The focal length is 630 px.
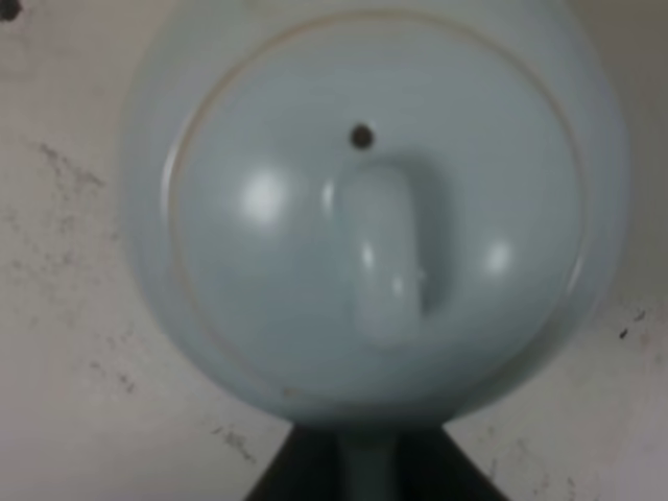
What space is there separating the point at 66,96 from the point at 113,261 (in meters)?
0.060

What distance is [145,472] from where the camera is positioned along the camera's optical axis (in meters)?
0.227

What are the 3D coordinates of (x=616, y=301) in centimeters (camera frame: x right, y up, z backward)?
(9.2, -1.6, -21.1)

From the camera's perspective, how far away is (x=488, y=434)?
21.7 centimetres

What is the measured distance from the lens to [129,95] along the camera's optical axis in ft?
0.710

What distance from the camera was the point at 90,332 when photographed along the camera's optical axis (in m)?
0.227

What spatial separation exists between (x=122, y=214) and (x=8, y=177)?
0.043 meters

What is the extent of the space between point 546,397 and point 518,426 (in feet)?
0.045

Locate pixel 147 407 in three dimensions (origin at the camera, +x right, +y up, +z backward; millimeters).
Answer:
(-67, -55, -226)

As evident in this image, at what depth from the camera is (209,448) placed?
0.738 ft

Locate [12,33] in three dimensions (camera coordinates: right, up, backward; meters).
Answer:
(-0.115, 0.077, -0.227)

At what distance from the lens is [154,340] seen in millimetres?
225

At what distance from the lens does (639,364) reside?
0.212m

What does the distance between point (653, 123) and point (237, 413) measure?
170 millimetres

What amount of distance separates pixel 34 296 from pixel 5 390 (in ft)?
0.118

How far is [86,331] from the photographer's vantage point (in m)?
0.228

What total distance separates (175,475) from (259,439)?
0.033 m

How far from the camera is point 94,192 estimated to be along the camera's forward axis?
0.740 feet
